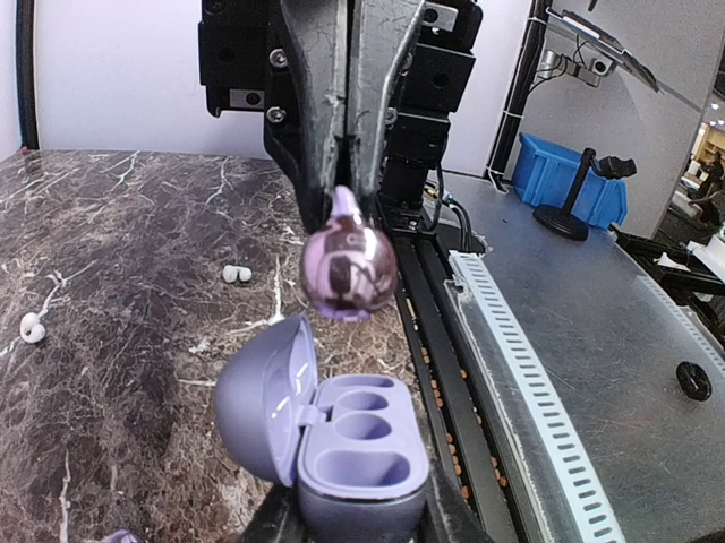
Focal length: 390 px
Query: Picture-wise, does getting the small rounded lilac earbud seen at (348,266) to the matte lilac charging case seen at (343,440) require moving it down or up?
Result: down
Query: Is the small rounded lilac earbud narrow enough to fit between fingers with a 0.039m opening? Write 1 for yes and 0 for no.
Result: 1
